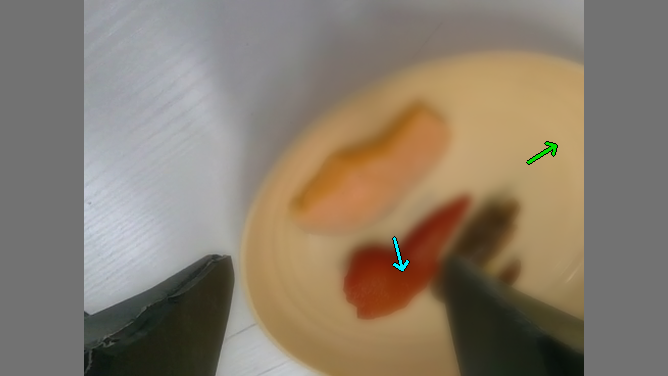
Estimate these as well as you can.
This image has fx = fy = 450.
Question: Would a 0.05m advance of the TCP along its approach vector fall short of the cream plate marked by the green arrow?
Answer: yes

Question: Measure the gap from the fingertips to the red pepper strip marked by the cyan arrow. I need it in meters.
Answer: about 0.091m

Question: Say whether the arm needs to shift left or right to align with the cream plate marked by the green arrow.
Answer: right

